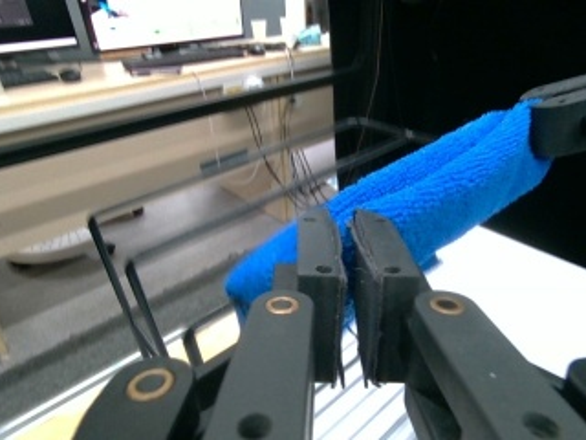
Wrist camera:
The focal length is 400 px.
point (185, 250) to point (55, 299) dist (centimetres): 51
distance from camera to point (132, 48) (centimetres): 153
point (271, 142) depth (from camera) (centimetres): 164
lens-to-point (55, 299) distance (centimetres): 150
straight-line distance point (279, 103) to point (130, 54) (centimetres): 61
depth separation point (55, 54) to point (185, 250) (centimetres): 29
